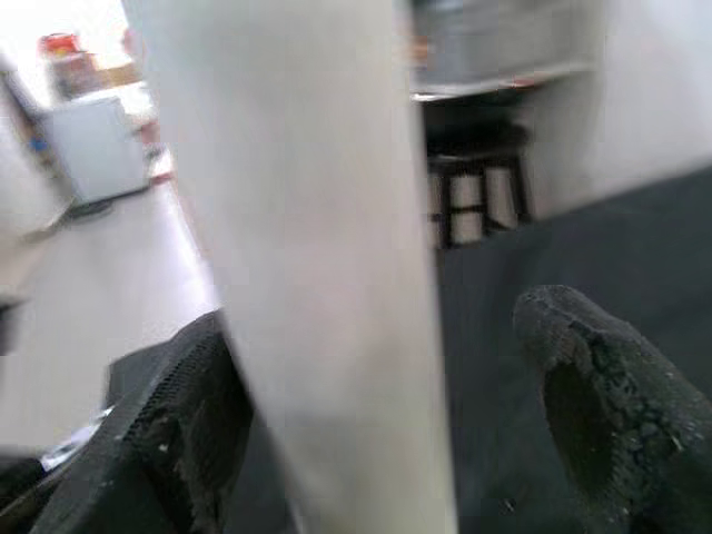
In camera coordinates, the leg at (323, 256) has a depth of 6.2 cm.
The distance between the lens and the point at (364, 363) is 6.9 cm.
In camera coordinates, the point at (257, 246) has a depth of 6.2 cm.
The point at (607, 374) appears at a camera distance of 6.6 cm.
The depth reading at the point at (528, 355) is 8.5 cm.
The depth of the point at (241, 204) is 6.0 cm.
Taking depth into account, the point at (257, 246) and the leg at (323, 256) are 0.9 cm apart.
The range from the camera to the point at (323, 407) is 7.1 cm.
